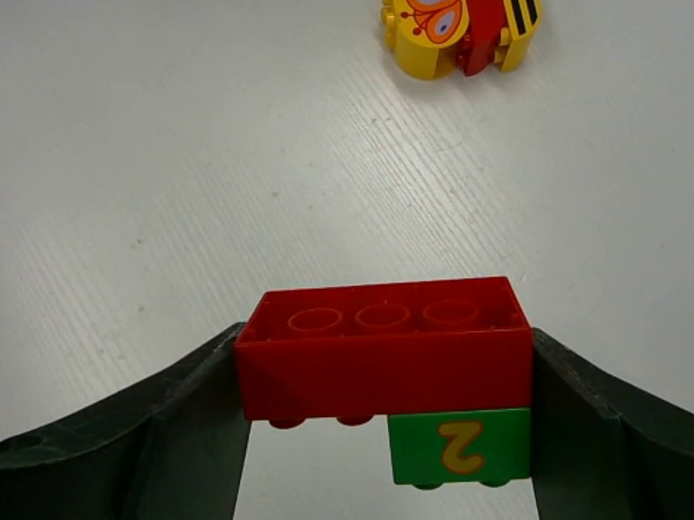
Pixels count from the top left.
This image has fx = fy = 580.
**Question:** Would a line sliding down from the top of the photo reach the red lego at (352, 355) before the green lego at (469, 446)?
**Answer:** yes

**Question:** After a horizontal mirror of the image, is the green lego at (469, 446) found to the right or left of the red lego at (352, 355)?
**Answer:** left

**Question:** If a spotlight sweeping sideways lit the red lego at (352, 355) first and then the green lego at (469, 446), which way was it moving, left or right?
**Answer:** right

